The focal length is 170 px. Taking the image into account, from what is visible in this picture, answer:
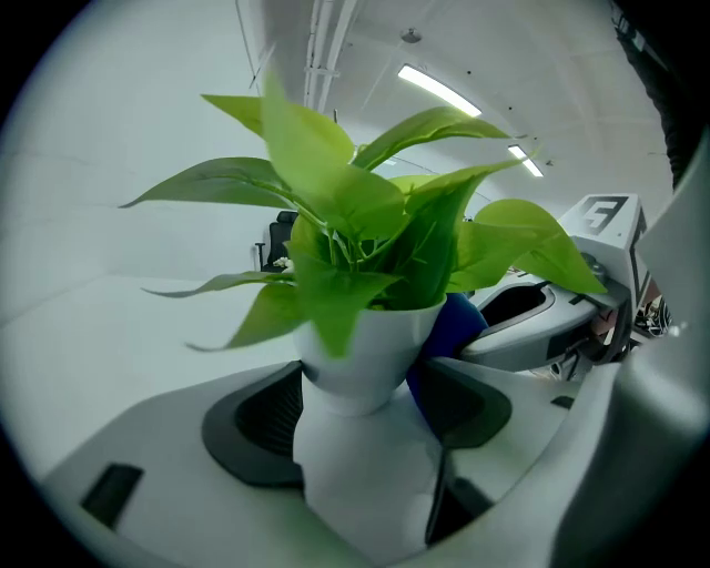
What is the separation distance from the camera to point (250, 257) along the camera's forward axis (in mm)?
1668

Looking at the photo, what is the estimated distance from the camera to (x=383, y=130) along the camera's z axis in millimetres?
2090

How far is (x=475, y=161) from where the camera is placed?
2597 mm

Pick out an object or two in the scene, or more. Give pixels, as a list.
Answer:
- white pot (357, 361)

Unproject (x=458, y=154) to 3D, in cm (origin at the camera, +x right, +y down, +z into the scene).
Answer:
(197.1, -248.7, 248.9)

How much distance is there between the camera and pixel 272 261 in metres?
2.005

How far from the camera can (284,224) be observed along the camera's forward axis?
80.54 inches

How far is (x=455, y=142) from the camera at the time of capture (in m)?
2.368

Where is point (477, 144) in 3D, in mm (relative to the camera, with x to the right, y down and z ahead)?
(2466, -2830, 2402)

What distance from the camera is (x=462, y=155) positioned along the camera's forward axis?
8.232 ft

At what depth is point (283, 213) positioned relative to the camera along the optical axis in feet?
6.623
